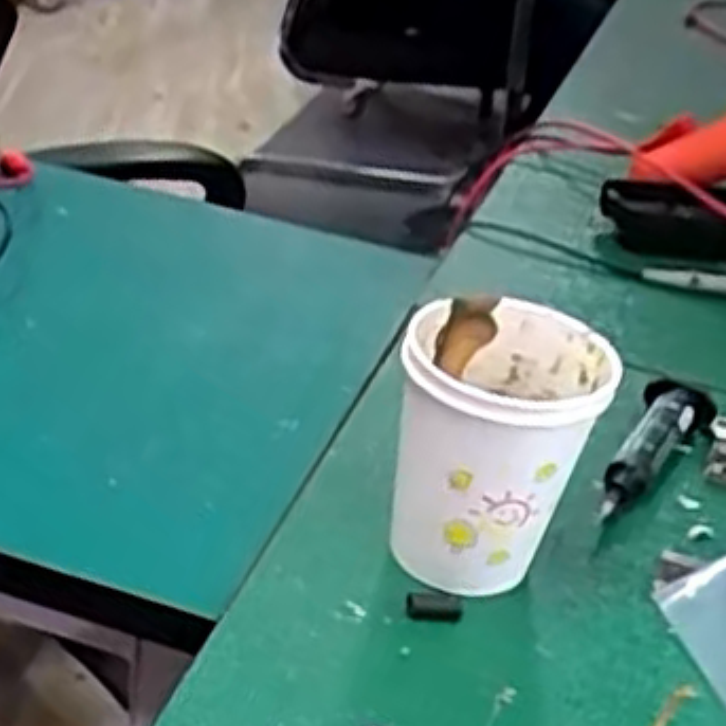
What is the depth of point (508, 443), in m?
0.43
